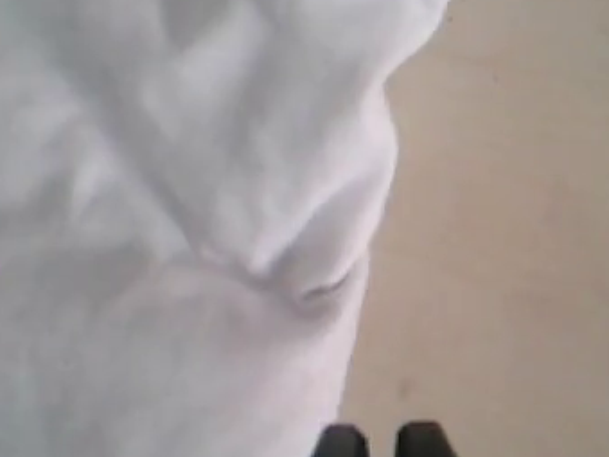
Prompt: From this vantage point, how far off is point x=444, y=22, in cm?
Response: Somewhere near 21.0 cm.

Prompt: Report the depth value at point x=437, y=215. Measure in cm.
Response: The camera is 21.4 cm from point x=437, y=215.

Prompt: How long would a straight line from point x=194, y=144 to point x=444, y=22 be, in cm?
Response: Best guess: 6.6 cm.

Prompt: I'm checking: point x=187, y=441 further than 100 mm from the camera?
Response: Yep.

